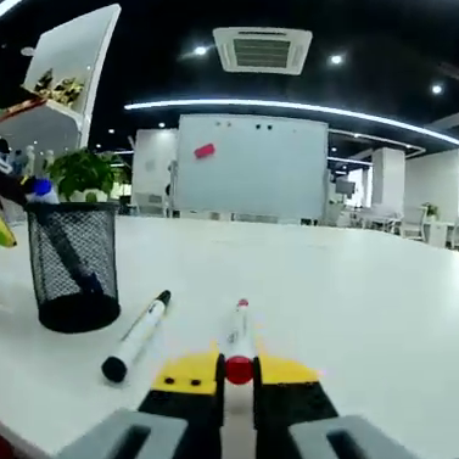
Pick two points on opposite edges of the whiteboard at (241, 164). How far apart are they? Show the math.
Physical span ≈ 87.6 cm
Edges: (177, 160), (325, 171)
Span in pixels = √((325 − 177)² + (171 − 160)²) = 148 px
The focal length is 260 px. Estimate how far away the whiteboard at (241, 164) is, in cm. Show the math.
Depth = focal length × physical span ÷ span in pixels = 260 × 87.6 ÷ 148 = 153.9 cm
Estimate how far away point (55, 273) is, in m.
0.148
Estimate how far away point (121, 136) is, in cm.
513.6
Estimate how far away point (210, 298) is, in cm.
25.9
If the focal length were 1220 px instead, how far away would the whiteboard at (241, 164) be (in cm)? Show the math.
Depth = focal length × physical span ÷ span in pixels = 1220 × 87.6 ÷ 148 = 722.1 cm
